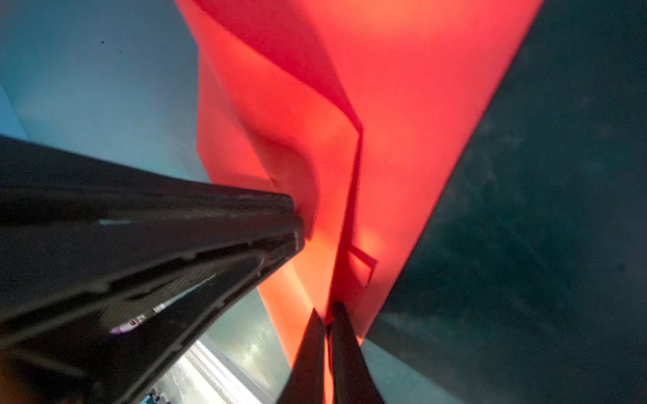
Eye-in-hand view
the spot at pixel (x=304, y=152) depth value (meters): 0.072
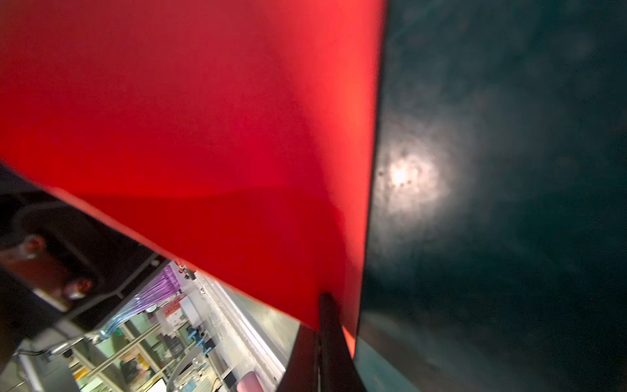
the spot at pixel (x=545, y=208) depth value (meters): 0.033
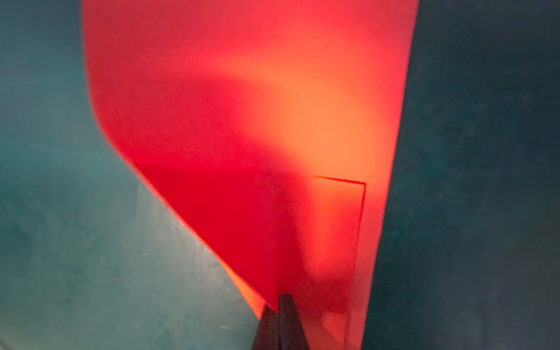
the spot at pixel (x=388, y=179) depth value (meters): 0.086
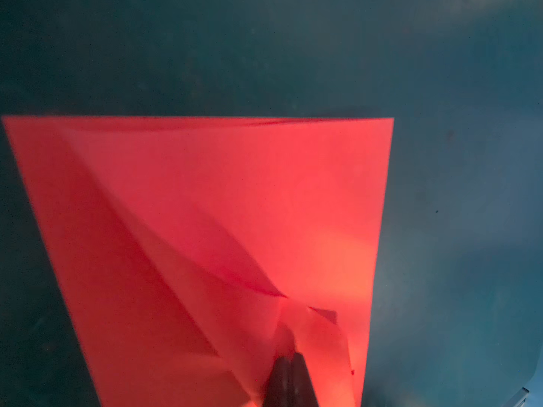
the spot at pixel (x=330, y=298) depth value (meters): 0.096
